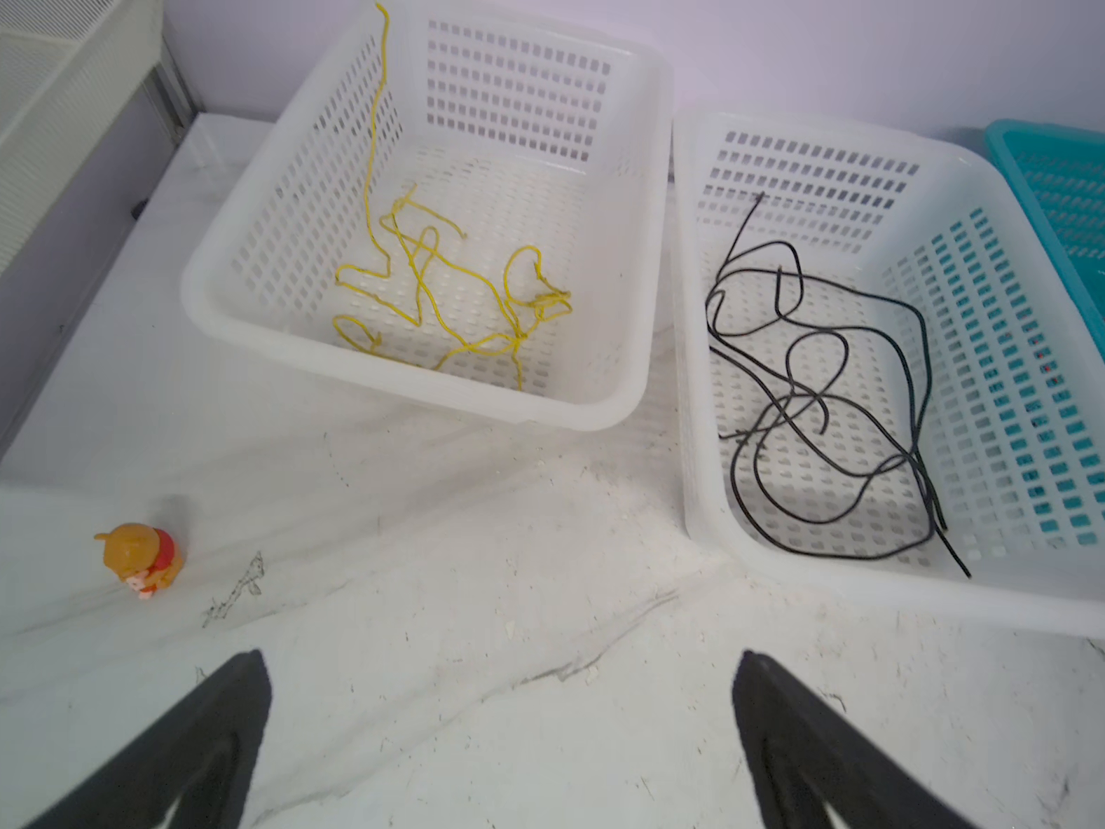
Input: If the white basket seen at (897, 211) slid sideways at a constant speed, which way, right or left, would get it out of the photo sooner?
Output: right
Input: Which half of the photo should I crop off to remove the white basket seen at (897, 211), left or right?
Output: right
